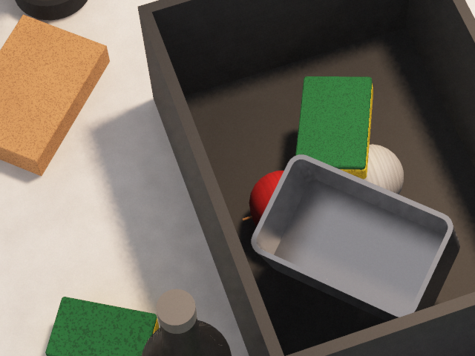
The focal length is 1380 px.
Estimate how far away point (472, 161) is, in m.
1.436
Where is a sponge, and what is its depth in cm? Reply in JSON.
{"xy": [336, 122], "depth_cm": 136.5}
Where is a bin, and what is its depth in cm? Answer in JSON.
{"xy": [355, 239], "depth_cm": 132.3}
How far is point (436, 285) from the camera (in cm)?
125.9
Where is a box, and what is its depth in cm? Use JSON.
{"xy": [44, 90], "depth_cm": 146.6}
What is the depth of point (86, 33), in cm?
153.8
